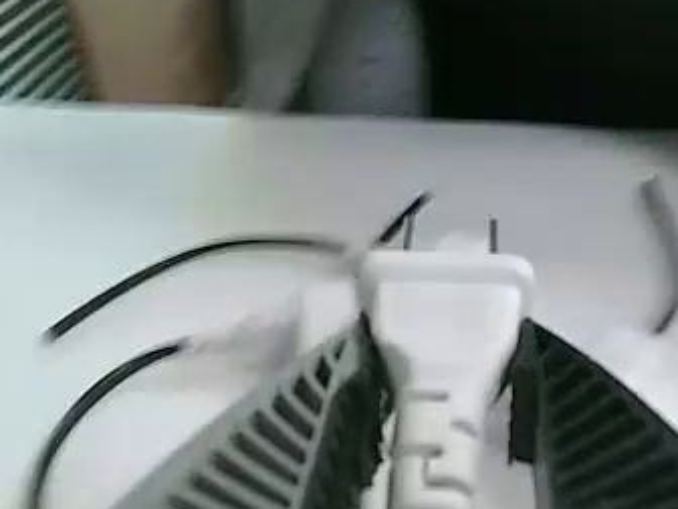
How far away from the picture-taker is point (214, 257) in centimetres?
31.5

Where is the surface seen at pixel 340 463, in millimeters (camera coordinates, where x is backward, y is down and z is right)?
(-109, 24, 0)

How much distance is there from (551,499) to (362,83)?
1.147ft

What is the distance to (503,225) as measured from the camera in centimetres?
32.2

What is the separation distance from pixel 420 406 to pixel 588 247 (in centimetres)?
20.9

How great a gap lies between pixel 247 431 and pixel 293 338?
0.180 m

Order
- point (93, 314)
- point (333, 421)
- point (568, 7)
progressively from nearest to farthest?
1. point (333, 421)
2. point (93, 314)
3. point (568, 7)

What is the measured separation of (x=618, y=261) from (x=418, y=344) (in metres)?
0.202

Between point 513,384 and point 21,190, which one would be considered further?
point 21,190

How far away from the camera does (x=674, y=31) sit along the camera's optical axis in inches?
15.79

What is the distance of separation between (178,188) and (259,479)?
0.251 m

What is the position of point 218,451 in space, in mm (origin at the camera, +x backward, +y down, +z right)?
(-102, 21, -13)

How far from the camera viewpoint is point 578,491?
9.7cm

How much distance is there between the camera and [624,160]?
34.6 cm

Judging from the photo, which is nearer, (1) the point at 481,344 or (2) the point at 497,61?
(1) the point at 481,344

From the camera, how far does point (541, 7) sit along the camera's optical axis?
41.9 cm

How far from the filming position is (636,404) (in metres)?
0.107

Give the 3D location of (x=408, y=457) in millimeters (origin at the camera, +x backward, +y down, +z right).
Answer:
(-115, 25, 9)

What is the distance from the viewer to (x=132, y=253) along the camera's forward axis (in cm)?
31.6

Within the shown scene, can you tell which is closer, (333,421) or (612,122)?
(333,421)

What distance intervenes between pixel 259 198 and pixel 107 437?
10.7 cm

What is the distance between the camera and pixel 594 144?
1.160 ft

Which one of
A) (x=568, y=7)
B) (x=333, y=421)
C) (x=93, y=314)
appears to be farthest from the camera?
(x=568, y=7)
